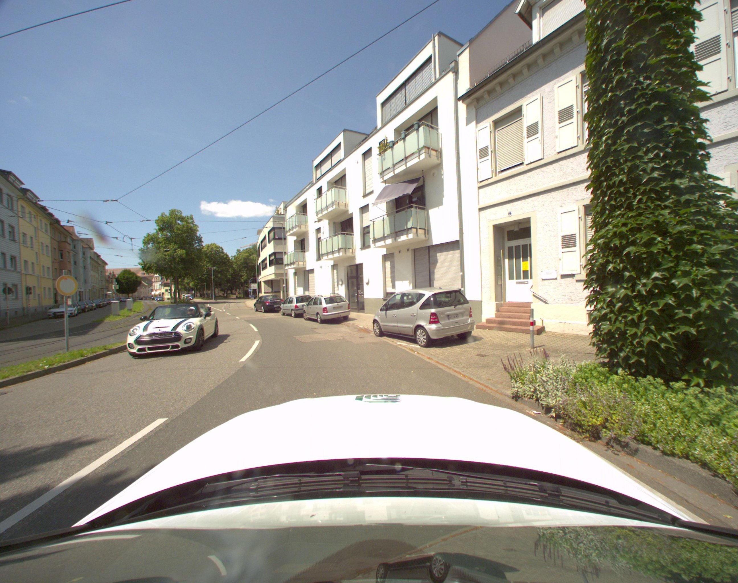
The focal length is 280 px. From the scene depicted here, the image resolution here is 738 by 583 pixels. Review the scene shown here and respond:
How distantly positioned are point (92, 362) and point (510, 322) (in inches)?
477

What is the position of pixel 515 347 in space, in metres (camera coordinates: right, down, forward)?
(3.41, 1.37, 6.68)

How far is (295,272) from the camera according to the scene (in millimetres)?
27499

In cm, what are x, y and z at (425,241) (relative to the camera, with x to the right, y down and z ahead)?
(231, -216, 1243)

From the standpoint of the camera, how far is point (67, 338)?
12.8 meters

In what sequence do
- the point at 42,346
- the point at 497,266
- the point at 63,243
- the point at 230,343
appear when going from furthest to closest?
the point at 63,243 → the point at 42,346 → the point at 497,266 → the point at 230,343

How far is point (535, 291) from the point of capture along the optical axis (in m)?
8.63

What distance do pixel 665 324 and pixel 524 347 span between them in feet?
13.2

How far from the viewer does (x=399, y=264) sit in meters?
14.0

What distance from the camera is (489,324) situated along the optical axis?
9432mm

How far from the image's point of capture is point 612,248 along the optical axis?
311cm

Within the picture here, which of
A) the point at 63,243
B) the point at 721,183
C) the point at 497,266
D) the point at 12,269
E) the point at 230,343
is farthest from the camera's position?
the point at 63,243

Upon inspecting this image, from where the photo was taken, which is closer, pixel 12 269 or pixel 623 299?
pixel 623 299

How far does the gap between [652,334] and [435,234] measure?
9509mm

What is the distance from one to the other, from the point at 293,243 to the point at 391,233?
55.3 ft

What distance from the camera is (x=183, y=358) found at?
750cm

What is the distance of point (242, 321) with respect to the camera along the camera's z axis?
16.5m

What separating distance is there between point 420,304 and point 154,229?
60.4 m

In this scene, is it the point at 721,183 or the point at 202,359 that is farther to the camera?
the point at 202,359

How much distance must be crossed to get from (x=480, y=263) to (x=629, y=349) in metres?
7.48

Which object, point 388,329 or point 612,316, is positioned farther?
point 388,329

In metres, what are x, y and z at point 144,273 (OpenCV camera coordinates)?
(-46.98, -3.29, 56.38)

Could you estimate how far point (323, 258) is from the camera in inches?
755
